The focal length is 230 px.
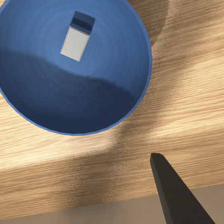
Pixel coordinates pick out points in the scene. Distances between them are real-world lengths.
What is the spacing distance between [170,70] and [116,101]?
0.09 metres

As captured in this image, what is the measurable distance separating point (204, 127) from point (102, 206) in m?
0.23

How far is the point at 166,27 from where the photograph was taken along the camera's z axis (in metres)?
0.28

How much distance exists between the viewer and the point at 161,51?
29.5 cm

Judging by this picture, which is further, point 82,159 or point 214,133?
point 82,159

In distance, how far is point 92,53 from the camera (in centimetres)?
29.2

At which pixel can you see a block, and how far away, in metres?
(75, 42), 0.261 metres

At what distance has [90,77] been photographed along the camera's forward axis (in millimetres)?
306

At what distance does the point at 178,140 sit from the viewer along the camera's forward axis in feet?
1.19

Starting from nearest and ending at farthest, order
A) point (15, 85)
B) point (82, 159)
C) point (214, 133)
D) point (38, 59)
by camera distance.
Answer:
point (15, 85)
point (38, 59)
point (214, 133)
point (82, 159)

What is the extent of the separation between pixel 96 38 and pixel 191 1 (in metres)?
0.12

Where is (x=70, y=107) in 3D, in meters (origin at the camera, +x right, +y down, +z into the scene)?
(-0.055, -0.006, 0.301)

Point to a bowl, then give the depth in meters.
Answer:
(63,79), 0.306 meters

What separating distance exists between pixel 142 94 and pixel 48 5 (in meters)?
0.14

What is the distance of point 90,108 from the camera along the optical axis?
29.9 centimetres

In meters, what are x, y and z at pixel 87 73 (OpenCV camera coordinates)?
(-0.033, -0.051, 0.304)

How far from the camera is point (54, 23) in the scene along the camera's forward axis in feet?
0.89

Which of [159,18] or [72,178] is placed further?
[72,178]

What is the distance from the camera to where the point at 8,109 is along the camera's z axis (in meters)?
0.34
